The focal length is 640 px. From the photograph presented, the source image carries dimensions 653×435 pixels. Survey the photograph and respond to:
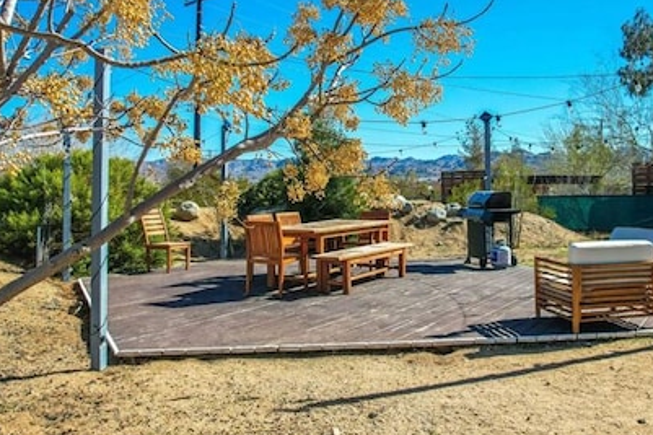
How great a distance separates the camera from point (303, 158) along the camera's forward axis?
13.7 feet

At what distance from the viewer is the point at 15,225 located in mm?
10310

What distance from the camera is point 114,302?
7289 millimetres

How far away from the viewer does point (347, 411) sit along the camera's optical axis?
370 cm

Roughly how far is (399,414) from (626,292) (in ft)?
8.97

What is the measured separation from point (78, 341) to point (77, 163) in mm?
5543

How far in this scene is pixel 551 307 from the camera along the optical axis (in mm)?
5901

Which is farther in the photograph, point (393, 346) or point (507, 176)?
point (507, 176)

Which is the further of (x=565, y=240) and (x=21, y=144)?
(x=565, y=240)

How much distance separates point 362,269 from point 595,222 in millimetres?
10227

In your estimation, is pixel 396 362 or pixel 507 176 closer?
pixel 396 362

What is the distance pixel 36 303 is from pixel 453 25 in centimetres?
613

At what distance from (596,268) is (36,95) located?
4289 millimetres

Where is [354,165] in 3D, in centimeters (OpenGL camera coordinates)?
(15, 28, -344)

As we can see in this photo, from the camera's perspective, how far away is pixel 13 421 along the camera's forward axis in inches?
151

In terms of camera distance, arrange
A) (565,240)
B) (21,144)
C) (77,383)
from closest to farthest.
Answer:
(21,144) < (77,383) < (565,240)

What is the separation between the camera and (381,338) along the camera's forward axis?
5.21 metres

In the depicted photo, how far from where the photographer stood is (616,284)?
5.22m

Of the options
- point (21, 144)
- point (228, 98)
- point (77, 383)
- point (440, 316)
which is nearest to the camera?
point (228, 98)

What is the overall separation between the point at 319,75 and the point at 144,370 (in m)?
2.67

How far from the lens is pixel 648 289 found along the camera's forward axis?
5268 millimetres

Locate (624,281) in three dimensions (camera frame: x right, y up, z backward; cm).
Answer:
(253, -54, -523)

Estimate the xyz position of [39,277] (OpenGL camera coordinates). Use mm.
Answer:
(-1357, -281, -3201)
